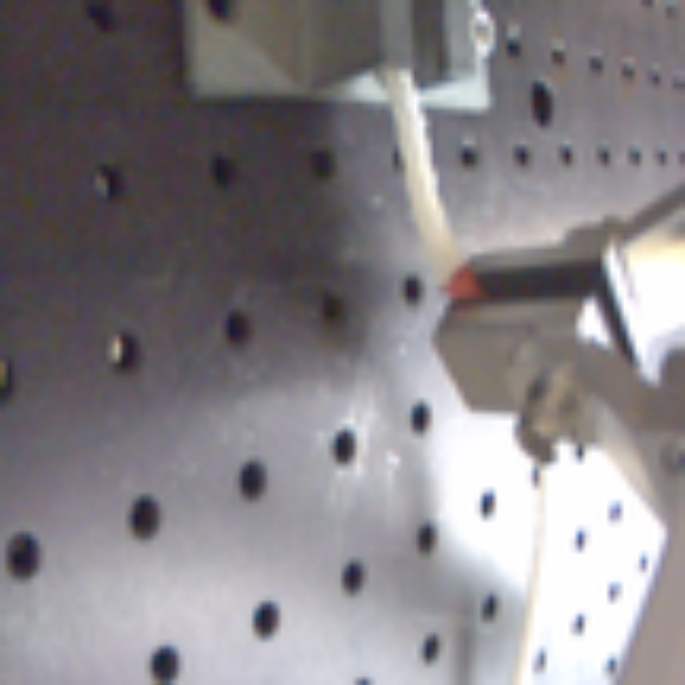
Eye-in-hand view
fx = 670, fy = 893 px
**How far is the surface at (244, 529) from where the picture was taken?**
136 mm.

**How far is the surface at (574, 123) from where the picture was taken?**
207 mm.

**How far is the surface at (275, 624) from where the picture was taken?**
144 mm.

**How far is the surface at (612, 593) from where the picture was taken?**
241 mm.

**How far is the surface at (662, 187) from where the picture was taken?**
248 mm.

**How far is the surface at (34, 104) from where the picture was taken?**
107 mm.

